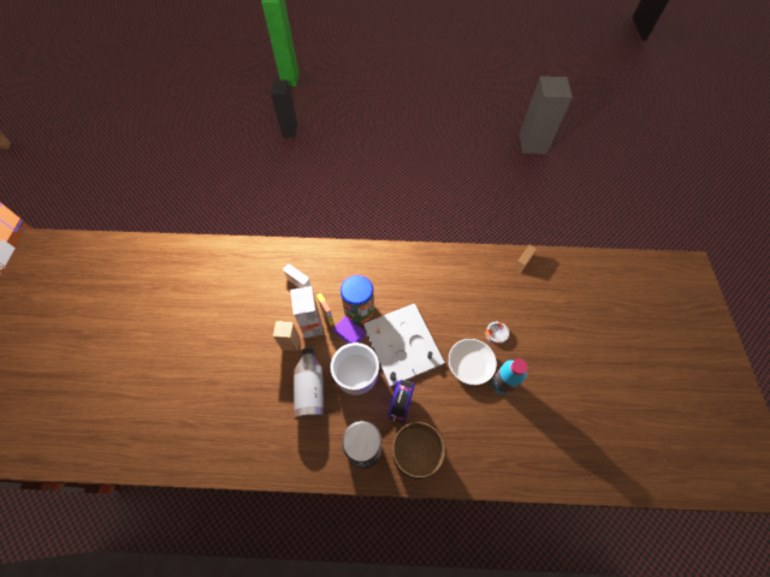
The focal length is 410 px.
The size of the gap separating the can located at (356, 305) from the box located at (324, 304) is 0.03 metres.
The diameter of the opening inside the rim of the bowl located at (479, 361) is 0.10 metres.
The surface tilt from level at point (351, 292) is 1 deg.
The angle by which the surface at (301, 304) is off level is 0 deg.
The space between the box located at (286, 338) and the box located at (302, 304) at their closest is 0.01 metres.
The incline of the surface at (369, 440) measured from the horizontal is 0 deg.
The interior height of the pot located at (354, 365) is 0.05 metres.
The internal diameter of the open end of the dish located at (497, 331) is 0.04 metres.
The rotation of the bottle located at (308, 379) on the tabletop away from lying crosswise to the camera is 84 deg.
